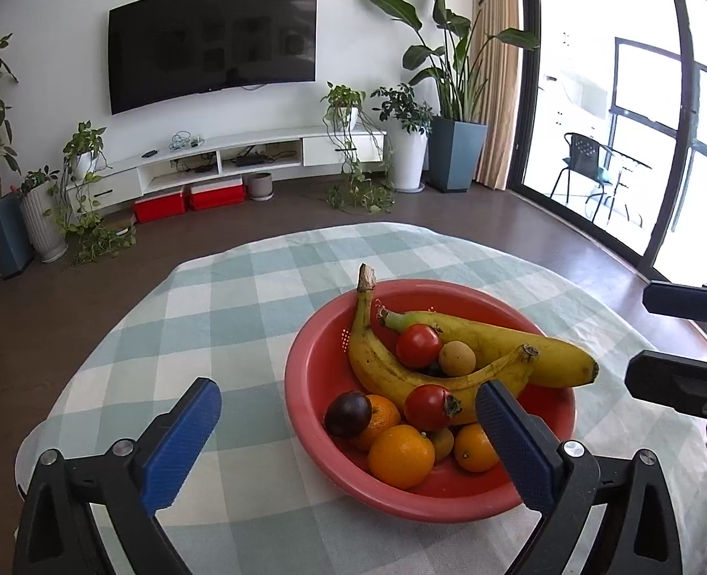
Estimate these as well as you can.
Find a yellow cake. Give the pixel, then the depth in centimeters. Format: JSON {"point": null, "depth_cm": null}
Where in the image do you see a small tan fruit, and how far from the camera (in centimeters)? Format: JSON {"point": [457, 357], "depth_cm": 20.4}
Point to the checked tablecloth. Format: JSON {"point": [237, 313]}
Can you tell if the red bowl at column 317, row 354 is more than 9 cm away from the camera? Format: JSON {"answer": true}
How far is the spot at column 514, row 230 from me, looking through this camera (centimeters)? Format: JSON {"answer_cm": 174.5}
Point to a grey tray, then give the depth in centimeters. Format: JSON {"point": null, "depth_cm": null}
